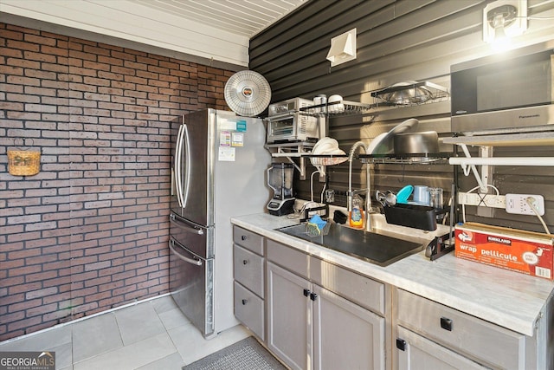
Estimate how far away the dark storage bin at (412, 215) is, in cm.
154.0
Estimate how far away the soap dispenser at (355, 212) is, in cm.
210.3
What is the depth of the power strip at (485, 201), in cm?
159.5
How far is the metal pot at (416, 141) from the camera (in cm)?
156.5
